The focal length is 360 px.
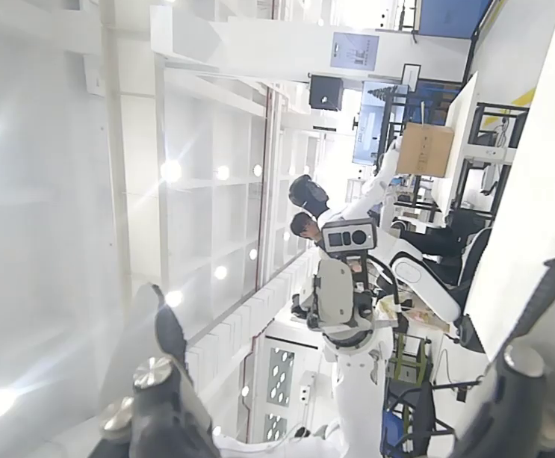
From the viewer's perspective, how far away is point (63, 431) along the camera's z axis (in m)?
4.015

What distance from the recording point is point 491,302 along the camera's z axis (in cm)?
49.5

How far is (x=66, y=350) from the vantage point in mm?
4004

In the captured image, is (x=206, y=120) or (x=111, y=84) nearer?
(x=111, y=84)

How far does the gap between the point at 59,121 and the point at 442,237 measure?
377.7cm

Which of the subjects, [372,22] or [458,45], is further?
[372,22]

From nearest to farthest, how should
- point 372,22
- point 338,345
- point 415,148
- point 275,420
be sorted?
point 338,345 → point 415,148 → point 372,22 → point 275,420

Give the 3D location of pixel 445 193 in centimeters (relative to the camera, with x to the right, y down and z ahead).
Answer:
(82.9, -17.0, 152.7)

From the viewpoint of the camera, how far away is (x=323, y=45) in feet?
16.414

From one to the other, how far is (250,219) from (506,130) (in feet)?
14.901

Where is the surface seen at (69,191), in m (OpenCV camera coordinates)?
(-2.034, -0.343, 3.975)

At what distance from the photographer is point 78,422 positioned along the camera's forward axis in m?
4.151

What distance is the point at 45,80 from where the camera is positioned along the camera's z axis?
3.780 meters

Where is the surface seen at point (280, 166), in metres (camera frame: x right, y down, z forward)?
(0.181, -1.075, 6.294)

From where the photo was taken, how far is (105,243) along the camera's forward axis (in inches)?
169.39

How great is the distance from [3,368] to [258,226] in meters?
3.805

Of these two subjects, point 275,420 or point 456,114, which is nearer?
point 456,114

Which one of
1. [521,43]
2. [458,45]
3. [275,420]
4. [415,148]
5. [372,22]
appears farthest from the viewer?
[275,420]

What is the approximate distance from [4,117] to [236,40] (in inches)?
124.50

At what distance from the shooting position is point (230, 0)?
5.531m

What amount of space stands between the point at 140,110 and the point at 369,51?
3.036 m

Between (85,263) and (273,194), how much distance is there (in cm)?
309.7

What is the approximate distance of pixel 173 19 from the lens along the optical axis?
4524 mm
